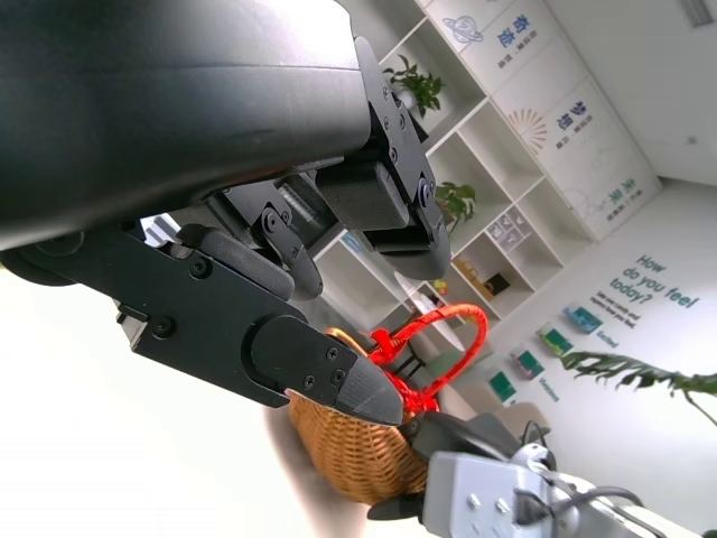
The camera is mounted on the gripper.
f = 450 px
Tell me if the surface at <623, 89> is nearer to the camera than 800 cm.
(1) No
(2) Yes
2

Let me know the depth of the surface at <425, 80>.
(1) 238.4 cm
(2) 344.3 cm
2

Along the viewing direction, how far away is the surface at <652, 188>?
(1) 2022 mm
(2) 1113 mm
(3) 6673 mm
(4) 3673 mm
4

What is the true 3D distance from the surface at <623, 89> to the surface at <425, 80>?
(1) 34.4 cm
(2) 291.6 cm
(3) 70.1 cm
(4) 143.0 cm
4

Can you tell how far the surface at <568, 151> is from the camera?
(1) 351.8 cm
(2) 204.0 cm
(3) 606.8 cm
1

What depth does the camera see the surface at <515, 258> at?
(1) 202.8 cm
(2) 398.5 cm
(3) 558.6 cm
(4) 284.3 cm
2

